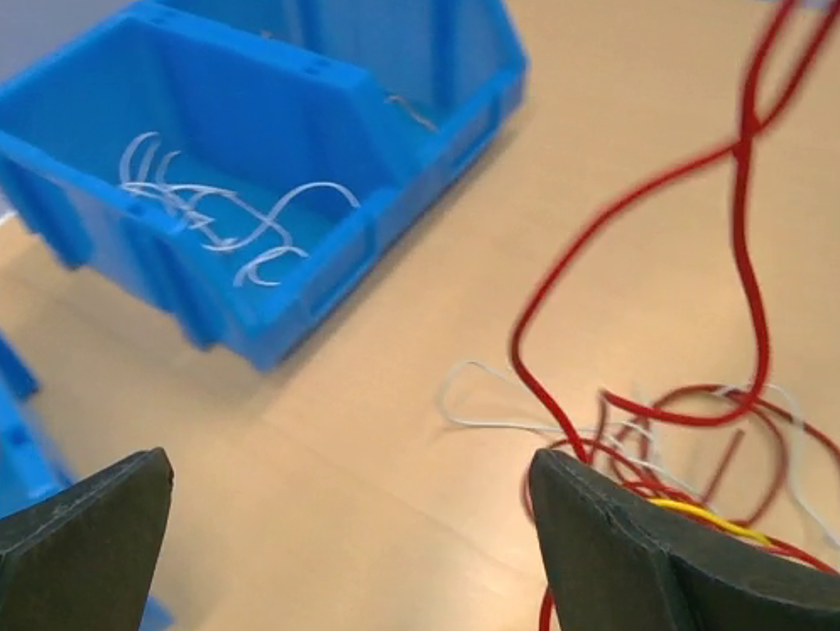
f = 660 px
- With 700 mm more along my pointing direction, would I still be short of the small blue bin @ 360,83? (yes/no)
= no
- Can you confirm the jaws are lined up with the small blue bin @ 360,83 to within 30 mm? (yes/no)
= no
